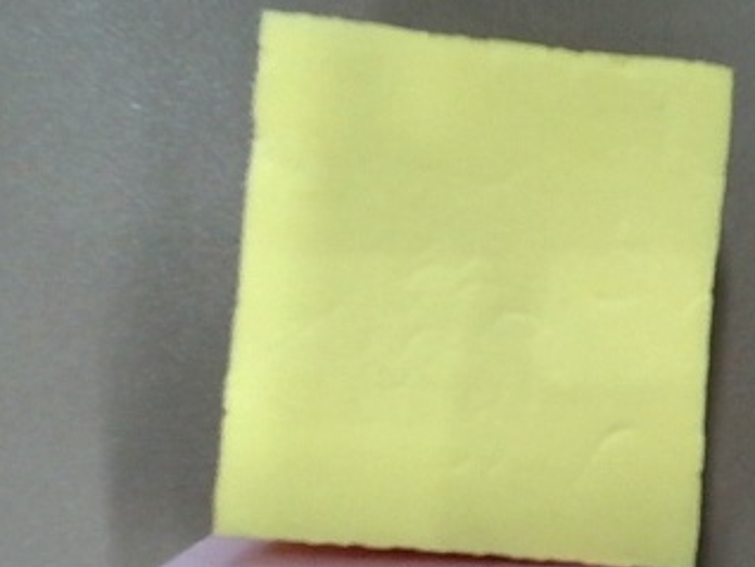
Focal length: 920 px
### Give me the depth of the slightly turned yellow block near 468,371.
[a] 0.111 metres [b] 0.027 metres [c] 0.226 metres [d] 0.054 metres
[a] 0.111 metres

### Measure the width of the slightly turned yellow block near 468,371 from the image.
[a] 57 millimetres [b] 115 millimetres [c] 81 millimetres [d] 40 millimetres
[a] 57 millimetres

